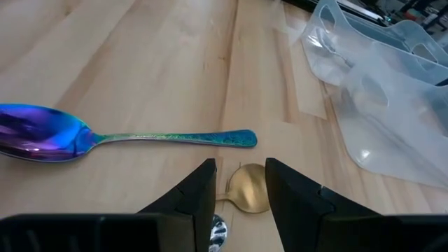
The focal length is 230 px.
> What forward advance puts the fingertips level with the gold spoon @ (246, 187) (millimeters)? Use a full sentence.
Looking down the gripper's axis, the fingertips are behind the gold spoon @ (246, 187) by 58 millimeters.
